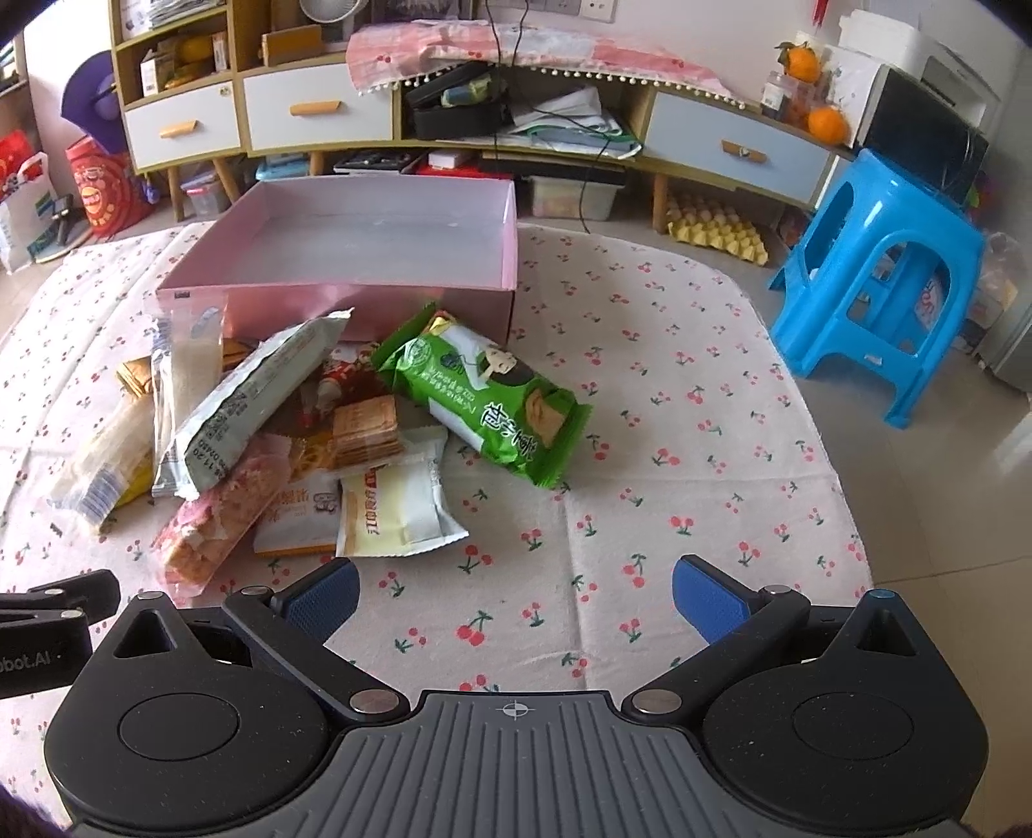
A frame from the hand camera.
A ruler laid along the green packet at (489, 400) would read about 115 millimetres.
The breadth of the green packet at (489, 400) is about 48 millimetres.
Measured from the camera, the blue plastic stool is 860 millimetres away.
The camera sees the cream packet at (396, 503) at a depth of 214 millimetres.
